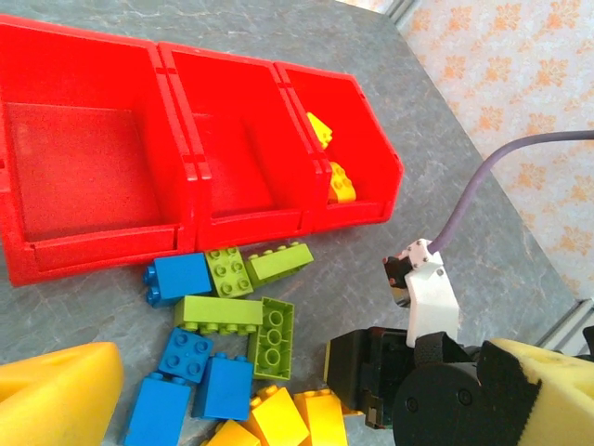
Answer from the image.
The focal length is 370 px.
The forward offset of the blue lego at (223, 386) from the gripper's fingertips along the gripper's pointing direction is 11.0 centimetres.
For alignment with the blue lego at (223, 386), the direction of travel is left.
